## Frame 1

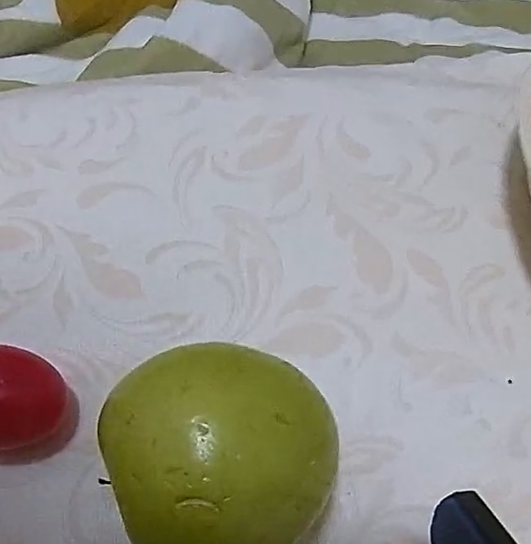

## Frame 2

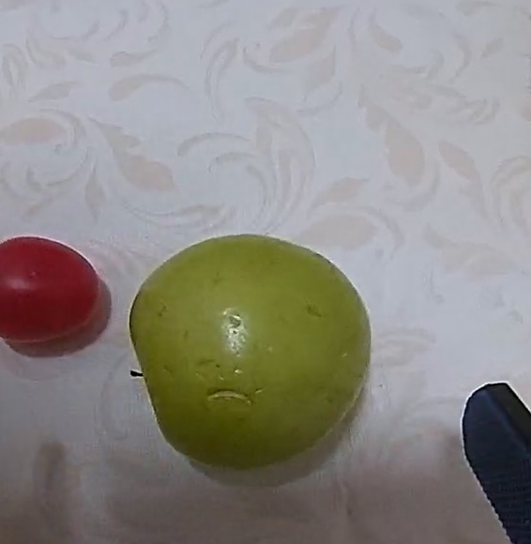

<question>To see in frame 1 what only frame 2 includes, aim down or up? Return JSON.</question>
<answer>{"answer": "down"}</answer>
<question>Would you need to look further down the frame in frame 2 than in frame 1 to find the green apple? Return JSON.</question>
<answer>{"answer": "no"}</answer>
